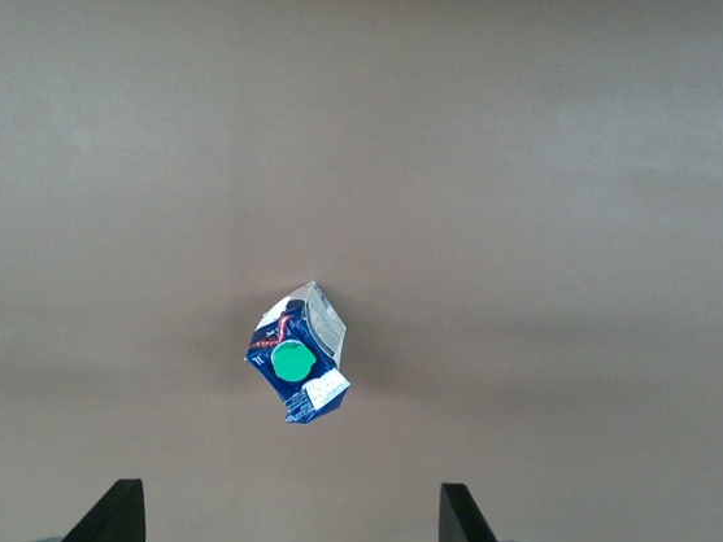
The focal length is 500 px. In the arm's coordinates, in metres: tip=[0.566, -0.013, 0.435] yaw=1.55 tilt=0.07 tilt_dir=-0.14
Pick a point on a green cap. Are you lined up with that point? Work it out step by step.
Green cap: at (294, 359)
Going straight down, the gripper lands at: (319, 304)
Gap right in the picture: about -0.018 m
Gap up in the picture: about -0.021 m
Picture right, in the arm's axes = (cos(yaw), sin(yaw)) = (cos(1.55), sin(1.55)) = (0.021, 1.000)
Picture up, in the arm's axes = (-sin(yaw), cos(yaw)) = (-1.000, 0.021)
Move = gap right * picture right + gap up * picture up = -0.018 * (0.021, 1.000) + (-0.021) * (-1.000, 0.021) = (0.021, -0.018) m
Target = tip + move = (0.566, -0.013) + (0.021, -0.018) = (0.587, -0.031) m
Length of the move = sqrt(0.021^2 + (-0.018)^2) = 0.028 m
Lined up (within 0.02 m)? 0.028 >= 0.02, so no
